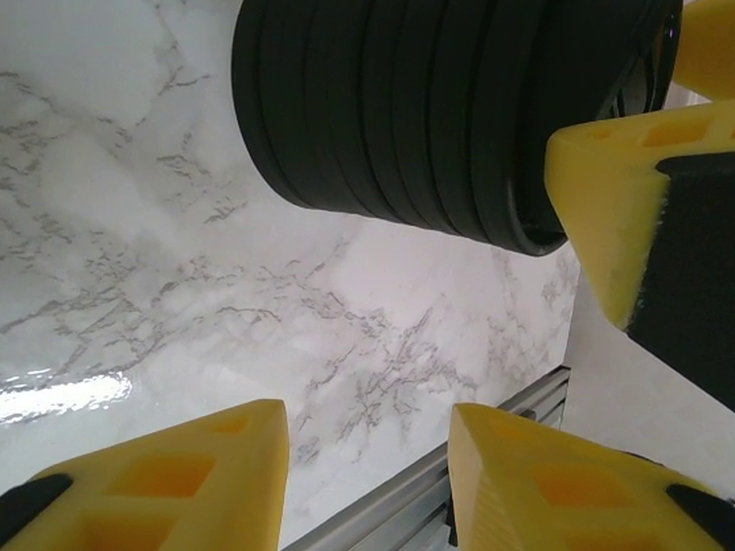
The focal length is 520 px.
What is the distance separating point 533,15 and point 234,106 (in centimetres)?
9.0

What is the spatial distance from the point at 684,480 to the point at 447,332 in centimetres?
26.5

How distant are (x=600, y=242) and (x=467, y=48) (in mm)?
50

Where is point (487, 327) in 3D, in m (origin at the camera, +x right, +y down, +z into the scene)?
(0.091, 0.039, 0.394)

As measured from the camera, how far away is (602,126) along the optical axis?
99 mm

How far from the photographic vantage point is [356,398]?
24.8cm

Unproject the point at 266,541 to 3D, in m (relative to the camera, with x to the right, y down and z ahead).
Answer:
(-0.016, 0.042, 0.082)

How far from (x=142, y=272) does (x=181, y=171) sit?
0.030 metres

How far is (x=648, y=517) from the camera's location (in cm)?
5.8

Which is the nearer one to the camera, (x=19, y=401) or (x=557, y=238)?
(x=19, y=401)

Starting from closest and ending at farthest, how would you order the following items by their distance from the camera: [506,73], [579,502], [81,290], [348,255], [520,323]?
1. [579,502]
2. [506,73]
3. [81,290]
4. [348,255]
5. [520,323]

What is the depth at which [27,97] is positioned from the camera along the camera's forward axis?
10.9 centimetres

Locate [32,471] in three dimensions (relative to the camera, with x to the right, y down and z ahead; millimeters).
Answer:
(-82, 48, 125)

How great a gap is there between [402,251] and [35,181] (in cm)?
17.3

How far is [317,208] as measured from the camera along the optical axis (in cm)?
18.2

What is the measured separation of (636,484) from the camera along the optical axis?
64mm

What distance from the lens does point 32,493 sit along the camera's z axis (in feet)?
0.198

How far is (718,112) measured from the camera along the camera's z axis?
0.278 ft

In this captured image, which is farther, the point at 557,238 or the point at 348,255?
the point at 348,255

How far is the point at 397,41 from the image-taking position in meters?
0.121

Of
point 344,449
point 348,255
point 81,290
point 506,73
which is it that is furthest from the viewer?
point 344,449

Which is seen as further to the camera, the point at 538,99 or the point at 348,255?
the point at 348,255

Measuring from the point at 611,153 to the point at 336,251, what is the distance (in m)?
0.136
